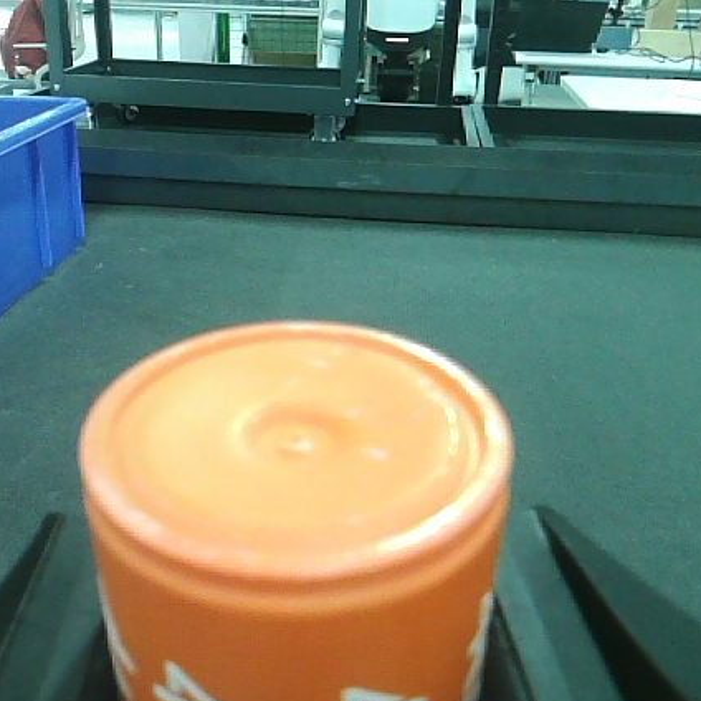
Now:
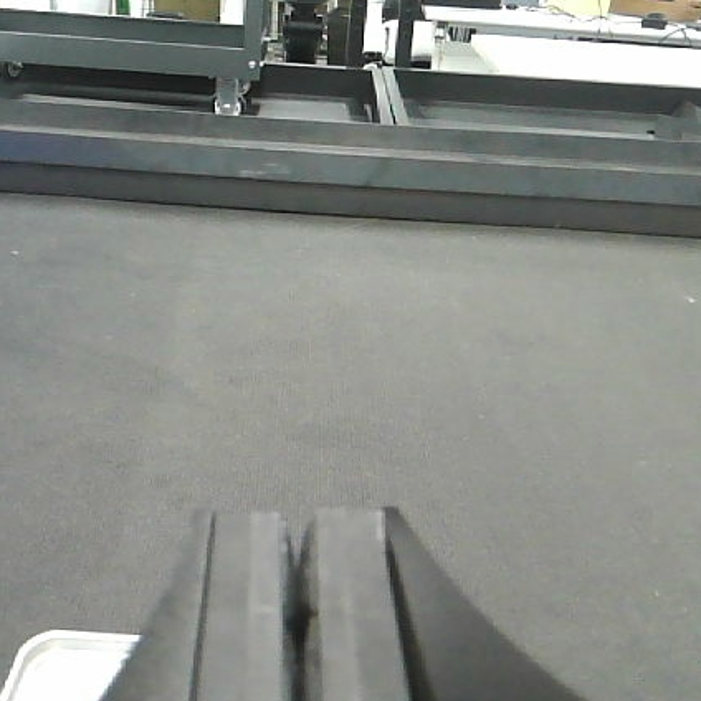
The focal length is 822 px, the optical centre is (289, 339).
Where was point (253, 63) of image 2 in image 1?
[349, 100]
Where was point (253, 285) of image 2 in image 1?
[349, 275]
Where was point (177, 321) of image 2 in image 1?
[282, 302]
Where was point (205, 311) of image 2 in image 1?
[306, 295]
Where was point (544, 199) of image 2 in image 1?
[623, 205]
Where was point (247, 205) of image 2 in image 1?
[343, 214]
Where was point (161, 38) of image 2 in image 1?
[263, 80]
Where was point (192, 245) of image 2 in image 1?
[294, 245]
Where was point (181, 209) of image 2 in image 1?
[283, 217]
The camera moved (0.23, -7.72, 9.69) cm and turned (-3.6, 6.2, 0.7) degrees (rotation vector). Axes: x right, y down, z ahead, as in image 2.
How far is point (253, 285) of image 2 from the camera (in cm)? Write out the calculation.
Match in image 1: (349, 275)
Lens distortion: small
With the camera's turn undone = (349, 275) rotated by (3.6, -6.2, -0.7) degrees = (259, 223)
Shift in y = 223 − 285 = -62 px
Pixels from centre = 223 − 339 = -116 px
Depth = (focal length × move down − pixels from centre × move ahead) ÷ shift = (822 × (-7.72) − (-116) × 9.69) ÷ (-62) = (-6345.84 − (-1124.04)) ÷ (-62) = -5221.8 ÷ (-62) = 84.2 cm
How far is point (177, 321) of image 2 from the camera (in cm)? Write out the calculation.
Match in image 1: (282, 302)
Lens distortion: small
With the camera's turn undone = (282, 302) rotated by (3.6, -6.2, -0.7) degrees = (192, 250)
Shift in y = 250 − 321 = -71 px
Pixels from centre = 250 − 339 = -89 px
Depth = (focal length × move down − pixels from centre × move ahead) ÷ shift = (822 × (-7.72) − (-89) × 9.69) ÷ (-71) = (-6345.84 − (-862.41)) ÷ (-71) = -5483.43 ÷ (-71) = 77.2 cm
